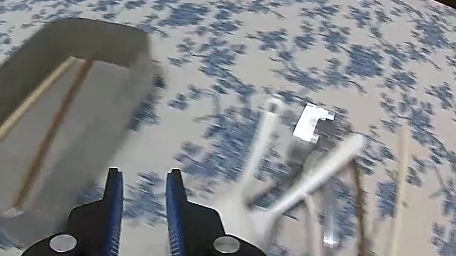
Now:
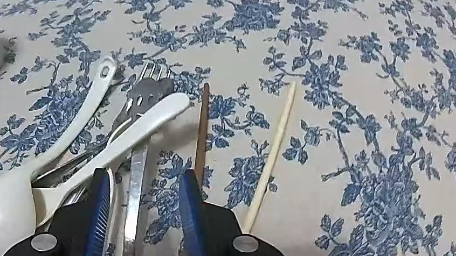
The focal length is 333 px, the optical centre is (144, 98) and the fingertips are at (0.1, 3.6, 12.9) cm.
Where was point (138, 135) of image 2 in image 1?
[328, 166]
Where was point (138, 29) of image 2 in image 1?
[278, 67]
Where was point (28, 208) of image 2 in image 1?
[249, 231]
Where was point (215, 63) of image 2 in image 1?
[348, 104]
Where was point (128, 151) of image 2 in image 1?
[324, 179]
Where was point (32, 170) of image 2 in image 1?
[240, 196]
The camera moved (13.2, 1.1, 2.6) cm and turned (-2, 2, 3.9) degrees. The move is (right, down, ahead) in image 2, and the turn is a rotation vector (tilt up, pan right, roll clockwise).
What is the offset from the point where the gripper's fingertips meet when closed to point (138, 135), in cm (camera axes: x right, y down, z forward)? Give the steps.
Same point in image 1: (328, 166)
Lens distortion: too large to triangulate
Estimated depth ≈ 18.4 cm
Right of the camera = (x − centre x) × depth ÷ focal length = (138 − 144) × 18.4 ÷ 333 = -0.3 cm
Down from the camera = (y − centre y) × depth ÷ focal length = (135 − 98) × 18.4 ÷ 333 = 2.0 cm
Offset = (right, down, depth) − fingertips = (-0.3, 2.0, 18.4) − (0.1, 3.6, 12.9) = (-0.4, -1.6, 5.5) cm
Between the fingers? no
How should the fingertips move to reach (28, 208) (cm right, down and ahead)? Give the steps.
Same point in image 1: (249, 231)
Lens distortion: too large to triangulate
Estimated depth ≈ 17.0 cm
Right of the camera ≈ -6.4 cm
Down from the camera ≈ 6.1 cm
Offset = (right, down, depth) − fingertips = (-6.4, 6.1, 17.0) − (0.1, 3.6, 12.9) = (-6.5, 2.5, 4.1) cm
Between the fingers? no
